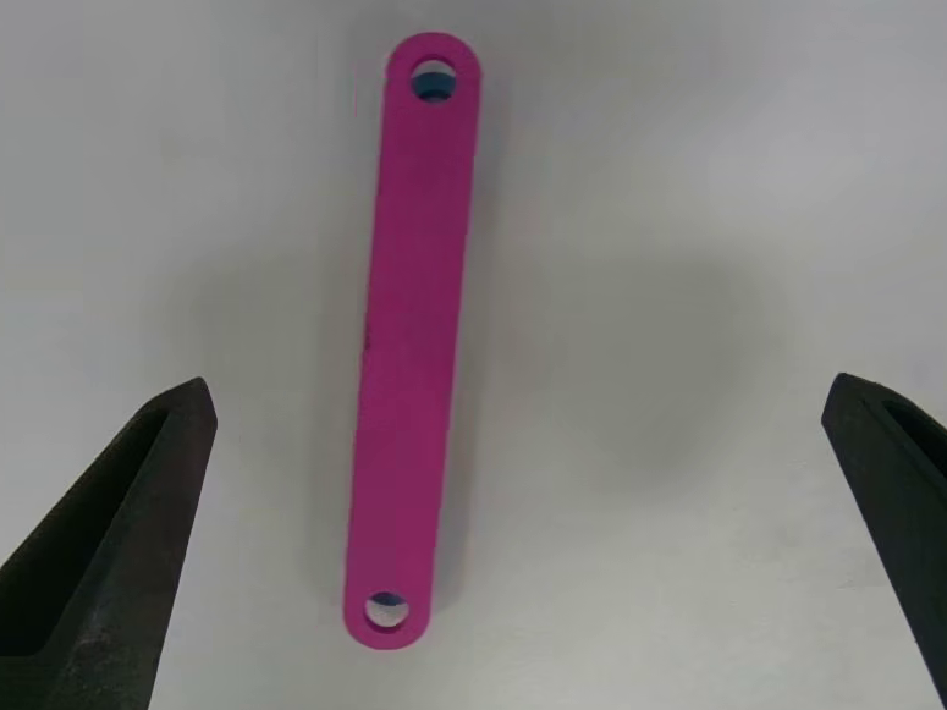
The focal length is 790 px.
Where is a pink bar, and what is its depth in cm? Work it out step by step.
Position in the image: (428, 130)
Edge pixels: (364, 337), (455, 345)
Span in pixels = sqrt((455 - 364)^2 + (345 - 337)^2) = 91 px
True span ≈ 1.9 cm
Distance from the camera = focal length * true span / span in pixels = 790 * 1.9 / 91 = 16.5 cm
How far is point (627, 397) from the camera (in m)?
0.182
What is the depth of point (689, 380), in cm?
18.2
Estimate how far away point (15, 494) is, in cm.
18.2
